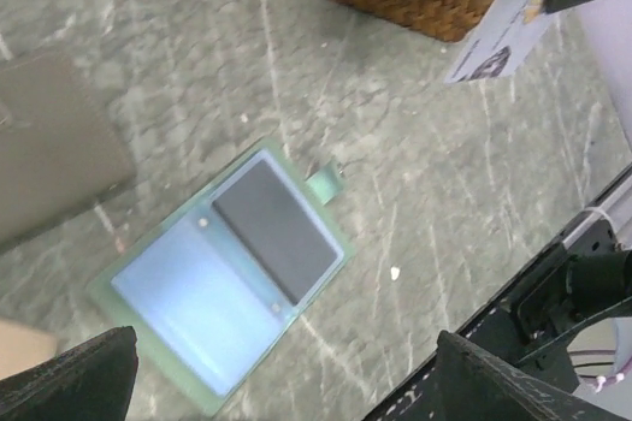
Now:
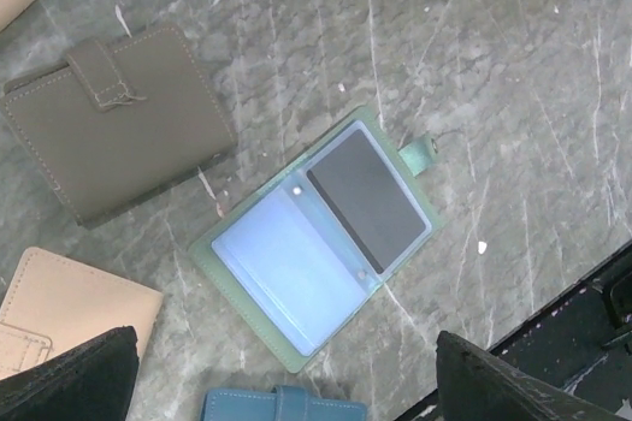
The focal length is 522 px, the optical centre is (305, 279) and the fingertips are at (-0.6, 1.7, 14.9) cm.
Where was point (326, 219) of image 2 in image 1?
[236, 251]
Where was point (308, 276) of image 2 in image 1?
[220, 311]
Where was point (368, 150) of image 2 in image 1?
[275, 182]
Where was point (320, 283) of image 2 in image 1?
[233, 318]
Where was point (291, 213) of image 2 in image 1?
[198, 246]
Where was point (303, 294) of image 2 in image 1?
[216, 330]
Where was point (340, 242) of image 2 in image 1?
[251, 274]
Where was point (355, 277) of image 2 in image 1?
[270, 310]
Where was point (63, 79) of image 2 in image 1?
out of view
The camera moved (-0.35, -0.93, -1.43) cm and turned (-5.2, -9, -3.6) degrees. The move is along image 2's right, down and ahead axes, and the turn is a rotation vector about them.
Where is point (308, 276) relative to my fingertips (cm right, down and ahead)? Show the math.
Same point in image 1: (220, 311)
Lens distortion: small
With the camera's turn undone = (220, 311) rotated by (5.2, 9, 3.6) degrees = (302, 261)
Shift in y = 261 - 276 = -15 px
Pixels from centre = 261 - 279 = -18 px
Depth = (focal length * move down - pixels from centre * move ahead) / shift = (522 * (-0.93) - (-18) * (-1.43)) / (-15) = (-485.46 - 25.74) / (-15) = -511.2 / (-15) = 34.1 cm
Right of the camera = (x - centre x) * depth / focal length = (308 - 305) * 34.1 / 522 = 0.2 cm
Down from the camera = (y - centre y) * depth / focal length = (276 - 279) * 34.1 / 522 = -0.2 cm
From the fingertips = (right, down, depth) - fingertips = (0.2, -0.2, 34.1) - (-0.6, 1.7, 14.9) = (0.8, -1.9, 19.2) cm
Is that point where the fingertips would close? no
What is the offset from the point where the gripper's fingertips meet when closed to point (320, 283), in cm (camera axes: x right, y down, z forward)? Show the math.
Same point in image 1: (233, 318)
Lens distortion: small
With the camera's turn undone = (233, 318) rotated by (5.2, 9, 3.6) degrees = (315, 268)
Shift in y = 268 - 283 = -15 px
Pixels from centre = 268 - 279 = -11 px
Depth = (focal length * move down - pixels from centre * move ahead) / shift = (522 * (-0.93) - (-11) * (-1.43)) / (-15) = (-485.46 - 15.73) / (-15) = -501.19 / (-15) = 33.4 cm
Right of the camera = (x - centre x) * depth / focal length = (320 - 305) * 33.4 / 522 = 1.0 cm
Down from the camera = (y - centre y) * depth / focal length = (283 - 279) * 33.4 / 522 = 0.3 cm
From the fingertips = (right, down, depth) - fingertips = (1.0, 0.3, 33.4) - (-0.6, 1.7, 14.9) = (1.6, -1.4, 18.5) cm
Is that point where the fingertips would close? no
